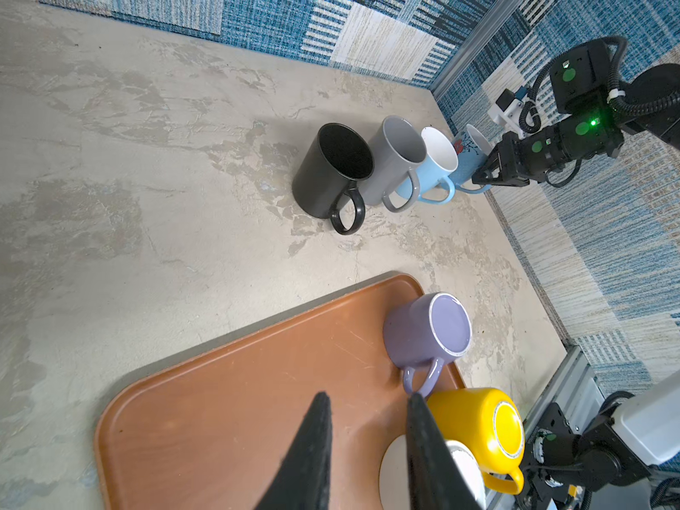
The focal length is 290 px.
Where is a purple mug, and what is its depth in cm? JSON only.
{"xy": [427, 328], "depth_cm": 33.4}
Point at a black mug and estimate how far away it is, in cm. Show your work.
Position in the image: (314, 194)
Edge pixels: (319, 217), (361, 137)
Size in pixels = sqrt((361 - 319)**2 + (217 - 137)**2) = 90 px
True size ~ 11.8 cm
Depth = focal length * true size / size in pixels = 290 * 11.8 / 90 = 38.0 cm
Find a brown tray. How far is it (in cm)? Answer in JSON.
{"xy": [194, 434], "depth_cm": 25.0}
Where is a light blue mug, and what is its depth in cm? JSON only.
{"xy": [435, 168], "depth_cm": 45.6}
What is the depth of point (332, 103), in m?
0.533
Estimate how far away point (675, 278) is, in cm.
53.7
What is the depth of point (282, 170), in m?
0.413
